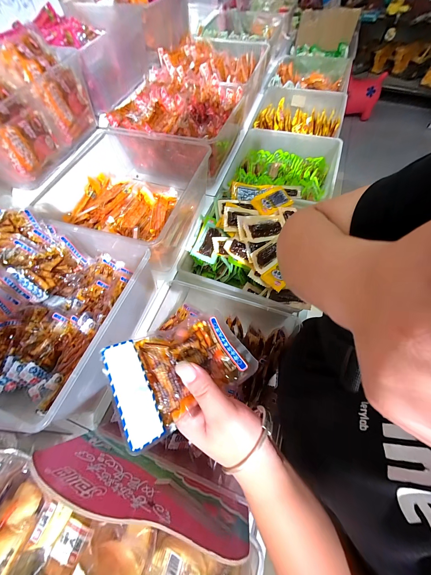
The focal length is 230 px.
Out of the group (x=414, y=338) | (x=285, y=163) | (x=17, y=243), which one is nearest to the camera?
(x=414, y=338)

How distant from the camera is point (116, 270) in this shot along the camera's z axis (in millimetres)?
469

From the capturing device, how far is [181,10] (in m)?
0.74

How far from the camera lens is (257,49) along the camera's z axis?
2.593ft

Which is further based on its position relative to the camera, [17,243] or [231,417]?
[17,243]

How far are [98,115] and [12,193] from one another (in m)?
0.30

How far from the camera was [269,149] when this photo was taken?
2.635 feet

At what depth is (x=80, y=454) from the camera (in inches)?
11.78

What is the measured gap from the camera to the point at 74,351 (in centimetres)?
37.7

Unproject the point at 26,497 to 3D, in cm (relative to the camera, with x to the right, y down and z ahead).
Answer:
(-21.3, 23.7, 25.4)

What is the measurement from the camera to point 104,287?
0.45 metres

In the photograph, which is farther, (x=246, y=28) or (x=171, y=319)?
(x=246, y=28)

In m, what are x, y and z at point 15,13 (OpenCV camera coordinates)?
(-0.497, -0.678, 0.559)

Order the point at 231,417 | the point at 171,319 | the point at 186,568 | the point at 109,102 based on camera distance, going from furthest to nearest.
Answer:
1. the point at 109,102
2. the point at 171,319
3. the point at 186,568
4. the point at 231,417

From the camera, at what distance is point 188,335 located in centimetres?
22.2

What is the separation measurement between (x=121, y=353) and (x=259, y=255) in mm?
383

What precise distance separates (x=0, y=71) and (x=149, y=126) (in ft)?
0.89

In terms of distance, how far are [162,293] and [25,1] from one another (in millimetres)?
827

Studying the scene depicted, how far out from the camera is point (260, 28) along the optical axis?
3.430ft

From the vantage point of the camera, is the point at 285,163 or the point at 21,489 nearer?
the point at 21,489

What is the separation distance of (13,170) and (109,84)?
1.087 ft

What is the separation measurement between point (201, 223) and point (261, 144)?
1.531ft

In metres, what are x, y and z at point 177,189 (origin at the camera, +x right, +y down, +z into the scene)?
(-0.110, -0.288, 0.662)
